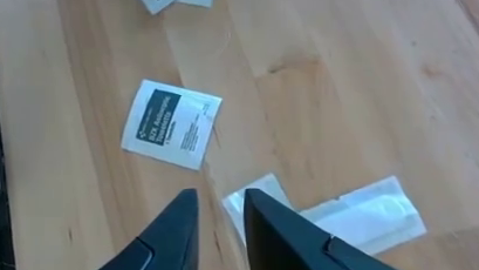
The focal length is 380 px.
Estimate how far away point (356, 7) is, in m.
0.246
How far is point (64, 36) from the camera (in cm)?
29.3
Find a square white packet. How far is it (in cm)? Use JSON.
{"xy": [172, 113], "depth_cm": 25.2}
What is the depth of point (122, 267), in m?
0.064
